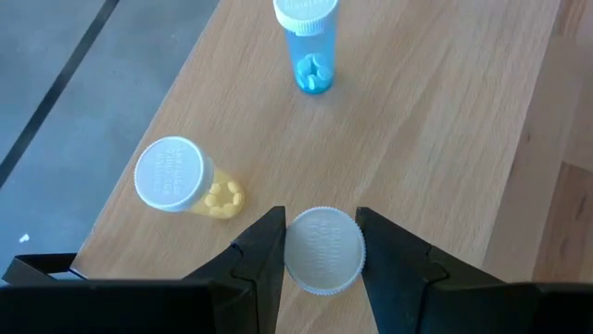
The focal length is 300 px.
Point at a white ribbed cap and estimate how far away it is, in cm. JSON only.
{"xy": [303, 15], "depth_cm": 11.5}
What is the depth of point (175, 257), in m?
0.159
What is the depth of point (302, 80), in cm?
16.6
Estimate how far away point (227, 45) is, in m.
0.186
